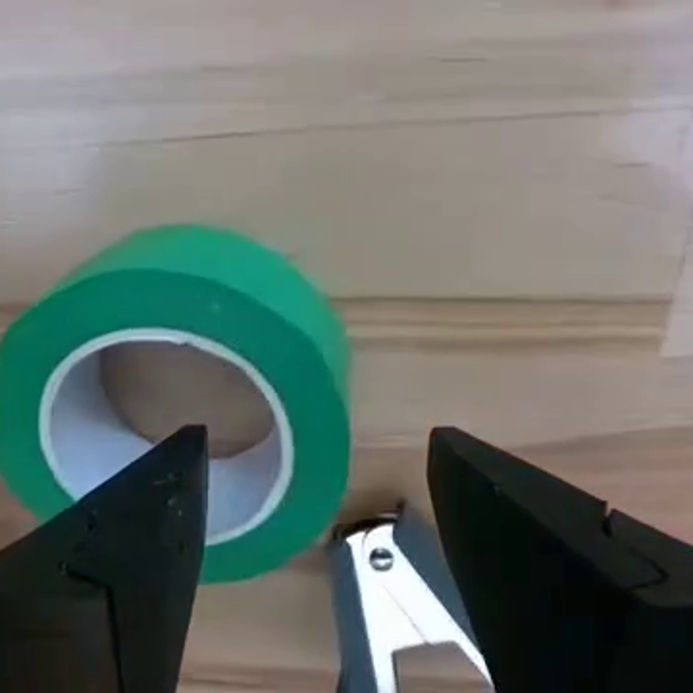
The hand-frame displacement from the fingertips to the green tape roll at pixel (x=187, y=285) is 2.0cm left, 3.4cm up and 1.0cm back.
